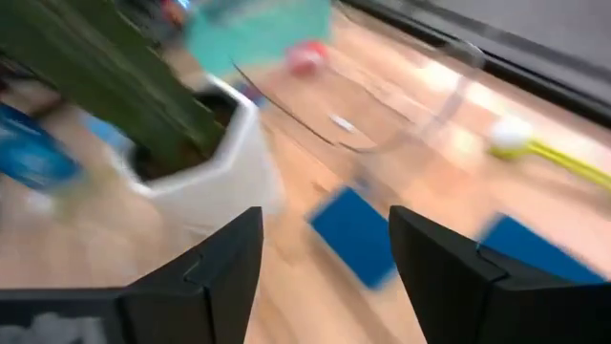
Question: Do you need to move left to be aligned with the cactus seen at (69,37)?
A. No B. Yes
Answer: B.

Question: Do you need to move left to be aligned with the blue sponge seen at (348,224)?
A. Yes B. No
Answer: B.

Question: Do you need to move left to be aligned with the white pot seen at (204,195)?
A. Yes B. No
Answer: A.

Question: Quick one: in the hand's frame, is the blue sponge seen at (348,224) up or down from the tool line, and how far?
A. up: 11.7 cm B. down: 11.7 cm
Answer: B.

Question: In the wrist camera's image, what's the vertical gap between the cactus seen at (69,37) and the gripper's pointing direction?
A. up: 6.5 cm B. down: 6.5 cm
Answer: A.

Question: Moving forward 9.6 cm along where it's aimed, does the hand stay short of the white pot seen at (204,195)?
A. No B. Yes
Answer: B.

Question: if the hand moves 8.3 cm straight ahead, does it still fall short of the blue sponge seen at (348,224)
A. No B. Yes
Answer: B.

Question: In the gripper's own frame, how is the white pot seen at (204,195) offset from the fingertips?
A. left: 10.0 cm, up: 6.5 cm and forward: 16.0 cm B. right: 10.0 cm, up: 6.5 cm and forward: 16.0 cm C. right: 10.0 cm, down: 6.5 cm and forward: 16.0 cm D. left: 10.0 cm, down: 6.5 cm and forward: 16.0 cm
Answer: D.

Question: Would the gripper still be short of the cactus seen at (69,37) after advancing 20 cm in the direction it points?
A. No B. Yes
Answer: A.

